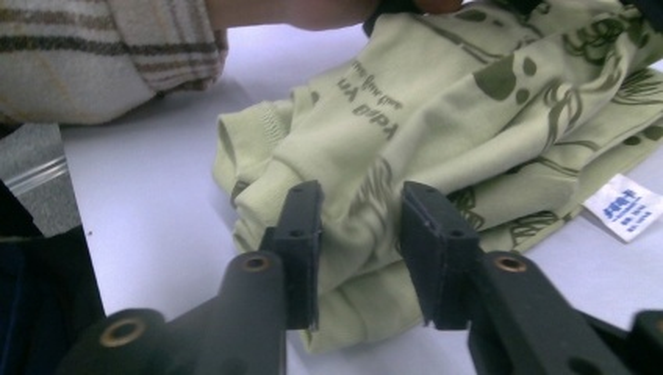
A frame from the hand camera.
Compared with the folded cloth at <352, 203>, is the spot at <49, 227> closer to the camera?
no
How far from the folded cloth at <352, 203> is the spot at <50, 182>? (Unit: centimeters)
roughly 143.3cm
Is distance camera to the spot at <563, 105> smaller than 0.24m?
yes
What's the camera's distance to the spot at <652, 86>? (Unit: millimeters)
165mm or so.
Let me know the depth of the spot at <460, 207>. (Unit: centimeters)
About 12.1cm from the camera.
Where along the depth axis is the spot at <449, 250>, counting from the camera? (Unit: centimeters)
About 7.1cm.
